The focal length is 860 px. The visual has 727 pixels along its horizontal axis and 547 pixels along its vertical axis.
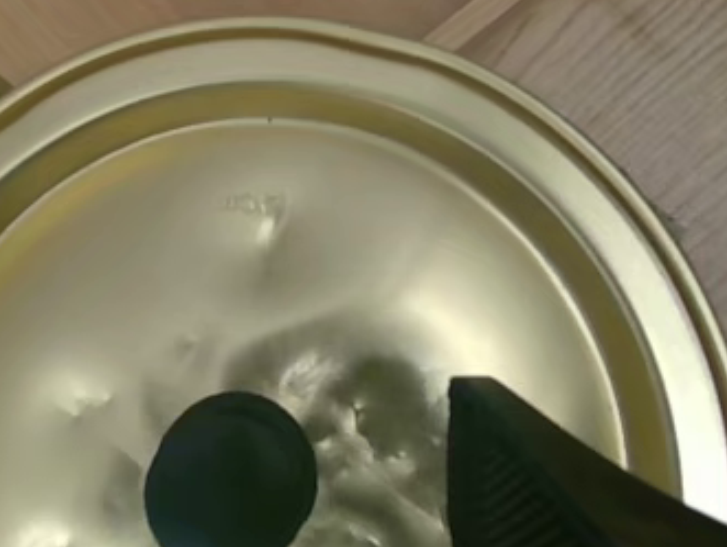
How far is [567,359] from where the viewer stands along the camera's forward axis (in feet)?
0.52

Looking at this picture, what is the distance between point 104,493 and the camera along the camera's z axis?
149 millimetres

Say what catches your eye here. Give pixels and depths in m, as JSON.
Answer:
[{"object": "tray", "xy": [675, 97], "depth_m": 0.239}, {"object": "lid", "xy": [302, 273], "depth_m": 0.159}, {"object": "knob", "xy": [231, 484], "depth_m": 0.130}]

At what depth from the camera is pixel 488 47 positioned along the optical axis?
0.24 m

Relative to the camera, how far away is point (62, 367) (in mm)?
155

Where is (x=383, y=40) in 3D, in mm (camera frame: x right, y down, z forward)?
(4, -45, 161)

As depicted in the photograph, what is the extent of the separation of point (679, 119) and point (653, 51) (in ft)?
0.07

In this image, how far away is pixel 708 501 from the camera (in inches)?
5.93

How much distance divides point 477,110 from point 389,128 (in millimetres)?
17

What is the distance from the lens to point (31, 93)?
0.16 m

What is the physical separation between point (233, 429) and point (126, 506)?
32mm

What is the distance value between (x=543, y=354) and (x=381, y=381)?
30 millimetres

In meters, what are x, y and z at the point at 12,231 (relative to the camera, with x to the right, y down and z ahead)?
(-0.068, -0.008, 0.160)

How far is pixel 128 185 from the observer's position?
162mm

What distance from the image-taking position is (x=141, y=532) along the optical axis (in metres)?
0.15
